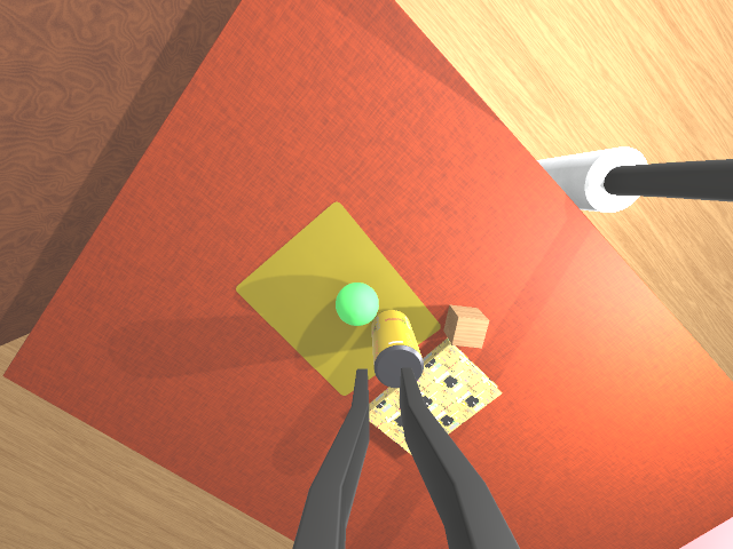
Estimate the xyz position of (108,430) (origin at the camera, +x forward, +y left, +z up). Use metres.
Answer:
(0.553, 0.490, -0.297)

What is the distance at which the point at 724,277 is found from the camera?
1301 millimetres

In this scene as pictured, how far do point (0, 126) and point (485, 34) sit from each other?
1.28 meters

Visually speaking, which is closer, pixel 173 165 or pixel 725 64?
pixel 173 165

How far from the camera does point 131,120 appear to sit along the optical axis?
437 millimetres

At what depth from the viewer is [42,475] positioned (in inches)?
61.96

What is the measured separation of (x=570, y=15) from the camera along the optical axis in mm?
1016

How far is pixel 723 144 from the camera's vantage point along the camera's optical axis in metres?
1.14

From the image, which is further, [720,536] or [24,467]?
[24,467]

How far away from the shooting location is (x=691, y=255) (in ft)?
4.17

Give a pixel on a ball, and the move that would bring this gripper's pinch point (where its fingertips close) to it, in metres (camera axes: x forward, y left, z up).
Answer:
(356, 304), offset (0.281, 0.022, 0.009)

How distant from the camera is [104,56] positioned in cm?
34.2

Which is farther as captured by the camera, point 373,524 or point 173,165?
point 373,524

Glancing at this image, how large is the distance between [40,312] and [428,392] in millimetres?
781

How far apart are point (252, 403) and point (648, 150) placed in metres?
1.62

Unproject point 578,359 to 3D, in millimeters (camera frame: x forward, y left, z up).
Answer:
(522, -381, -153)

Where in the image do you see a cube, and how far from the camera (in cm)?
(465, 326), 44.7 cm

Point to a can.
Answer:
[394, 348]

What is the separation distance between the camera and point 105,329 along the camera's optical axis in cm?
49.3

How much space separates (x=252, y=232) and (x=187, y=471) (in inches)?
20.24

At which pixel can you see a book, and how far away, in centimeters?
[441,391], 51.5 centimeters
